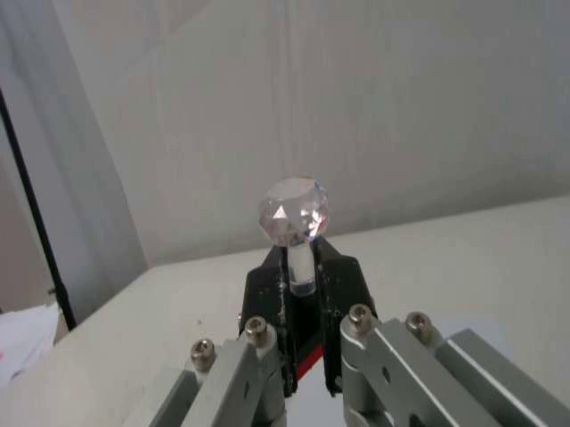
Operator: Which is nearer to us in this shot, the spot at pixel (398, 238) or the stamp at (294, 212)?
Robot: stamp at (294, 212)
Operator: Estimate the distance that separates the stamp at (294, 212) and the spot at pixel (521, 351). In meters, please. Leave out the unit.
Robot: 0.278
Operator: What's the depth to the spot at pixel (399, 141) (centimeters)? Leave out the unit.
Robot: 48.1
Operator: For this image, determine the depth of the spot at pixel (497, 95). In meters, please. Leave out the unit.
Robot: 0.414
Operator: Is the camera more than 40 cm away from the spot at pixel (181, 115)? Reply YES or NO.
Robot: YES.
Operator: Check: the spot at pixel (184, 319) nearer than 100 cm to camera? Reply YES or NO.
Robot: YES.
